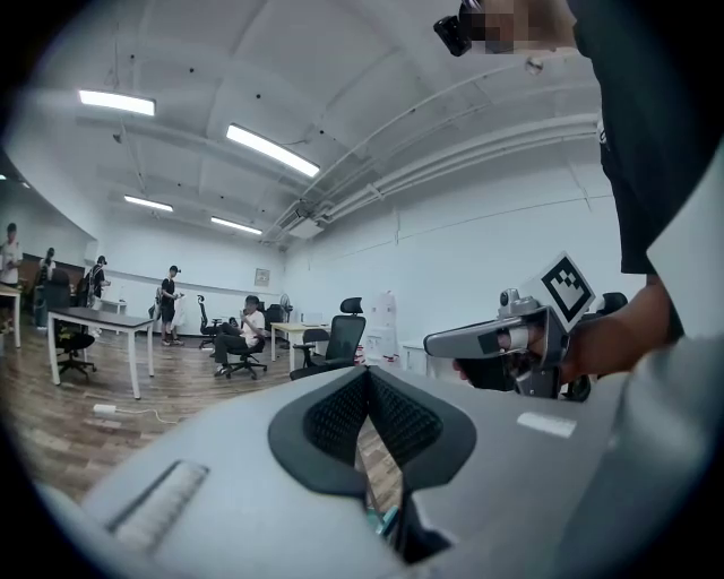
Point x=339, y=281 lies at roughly 326 cm from the camera.
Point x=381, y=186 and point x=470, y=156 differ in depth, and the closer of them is point x=470, y=156.
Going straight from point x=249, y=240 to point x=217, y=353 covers 387 cm.
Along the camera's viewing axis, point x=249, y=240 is 454 cm out.
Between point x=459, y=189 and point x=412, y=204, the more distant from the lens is point x=412, y=204.
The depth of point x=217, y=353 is 184 cm.
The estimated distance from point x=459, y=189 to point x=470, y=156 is 54 cm.
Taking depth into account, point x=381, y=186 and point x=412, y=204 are 54 cm apart.
